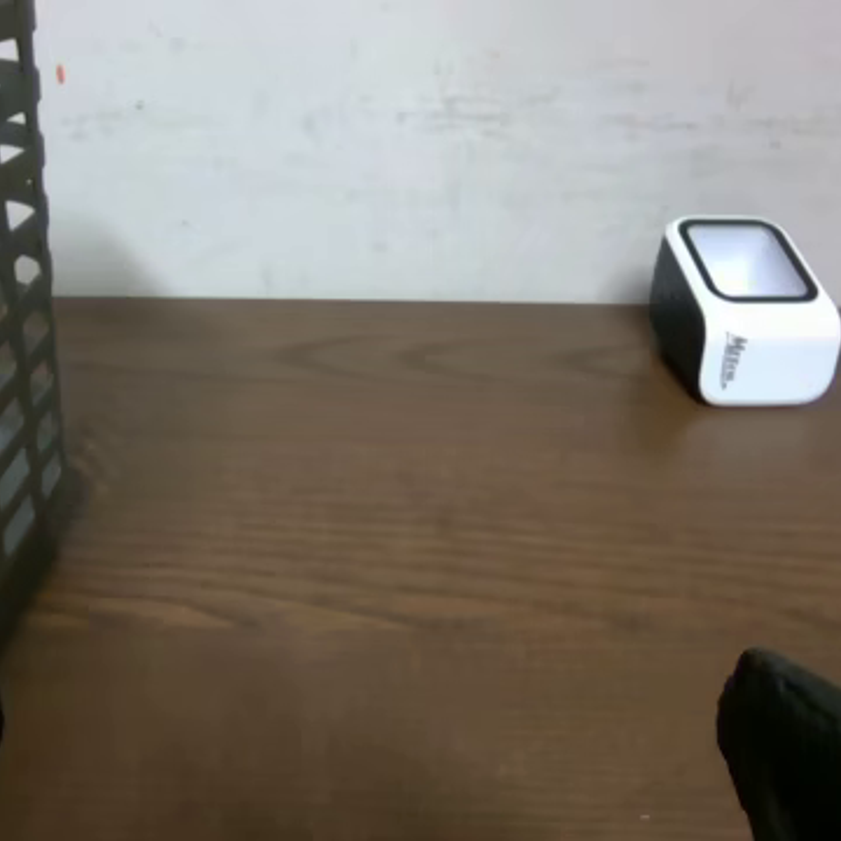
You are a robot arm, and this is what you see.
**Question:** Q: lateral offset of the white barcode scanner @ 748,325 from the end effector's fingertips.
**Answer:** right 23.6 cm

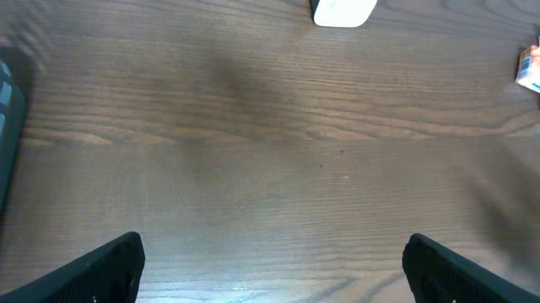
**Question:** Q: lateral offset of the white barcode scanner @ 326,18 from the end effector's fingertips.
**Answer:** right 8.2 cm

